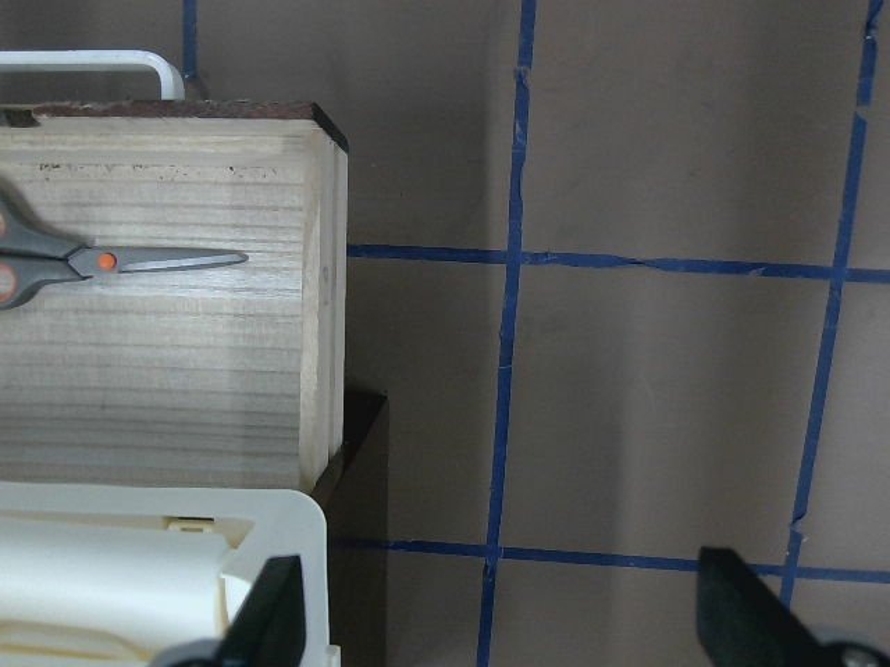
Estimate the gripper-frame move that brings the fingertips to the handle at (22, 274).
Left: 0.264 meters, then up: 0.068 meters, then forward: 0.229 meters
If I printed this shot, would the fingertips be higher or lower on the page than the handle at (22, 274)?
Lower
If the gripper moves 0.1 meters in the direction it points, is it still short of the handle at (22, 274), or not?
Yes
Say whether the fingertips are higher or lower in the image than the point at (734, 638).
Higher
